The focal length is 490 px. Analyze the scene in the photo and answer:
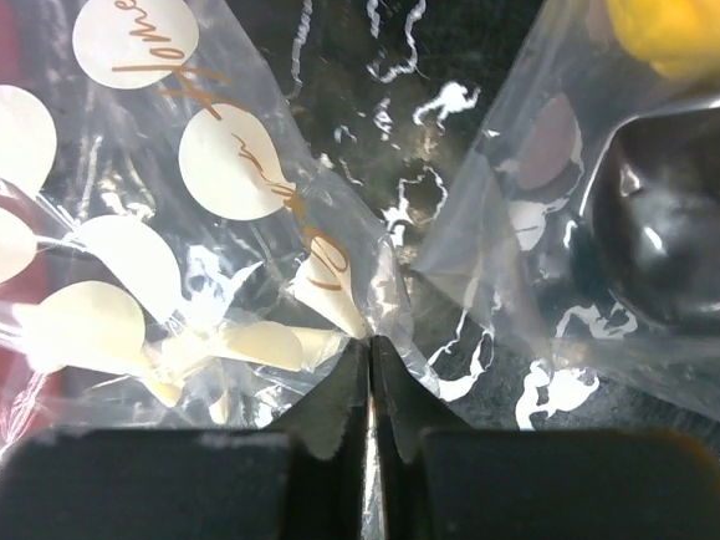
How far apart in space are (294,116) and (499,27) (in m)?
0.08

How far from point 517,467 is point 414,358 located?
0.17m

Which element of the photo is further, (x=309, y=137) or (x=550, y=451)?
(x=309, y=137)

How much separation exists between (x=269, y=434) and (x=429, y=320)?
0.520ft

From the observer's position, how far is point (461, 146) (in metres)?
0.17

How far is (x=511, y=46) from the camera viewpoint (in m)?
0.15

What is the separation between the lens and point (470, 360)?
0.607 feet

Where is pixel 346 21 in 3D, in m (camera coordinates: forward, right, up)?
(0.174, -0.005, 0.088)

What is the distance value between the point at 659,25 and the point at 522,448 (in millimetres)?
97

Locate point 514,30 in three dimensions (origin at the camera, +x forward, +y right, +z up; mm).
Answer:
(149, 47, 73)

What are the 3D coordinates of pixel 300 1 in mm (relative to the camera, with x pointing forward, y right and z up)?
(181, -22, 98)

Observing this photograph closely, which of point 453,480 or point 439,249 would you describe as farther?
point 439,249

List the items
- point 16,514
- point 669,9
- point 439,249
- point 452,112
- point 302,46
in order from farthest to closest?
point 302,46 → point 452,112 → point 439,249 → point 669,9 → point 16,514

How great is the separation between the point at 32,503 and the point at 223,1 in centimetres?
19.5

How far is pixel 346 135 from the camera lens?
0.19 meters

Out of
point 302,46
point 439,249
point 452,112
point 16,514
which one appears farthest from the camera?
point 302,46

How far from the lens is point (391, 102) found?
0.570 ft

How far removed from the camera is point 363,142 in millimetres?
183

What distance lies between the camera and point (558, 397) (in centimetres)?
17.2

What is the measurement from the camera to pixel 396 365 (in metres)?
0.12

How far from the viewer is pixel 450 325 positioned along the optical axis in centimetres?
18.5

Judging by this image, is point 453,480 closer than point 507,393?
Yes
